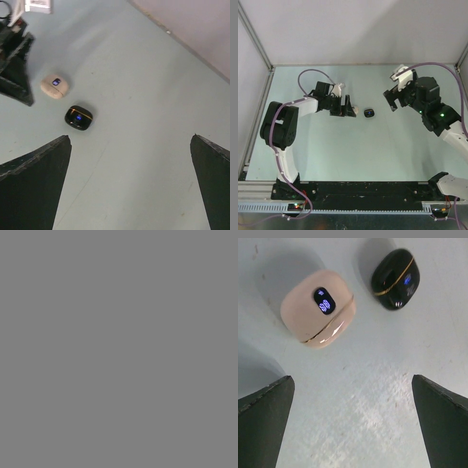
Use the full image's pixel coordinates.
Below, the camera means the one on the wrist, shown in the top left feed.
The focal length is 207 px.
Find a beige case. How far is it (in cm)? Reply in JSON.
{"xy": [54, 86], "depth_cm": 43.6}
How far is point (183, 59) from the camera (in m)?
0.574
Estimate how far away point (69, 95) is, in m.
0.448
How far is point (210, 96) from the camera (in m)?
0.554
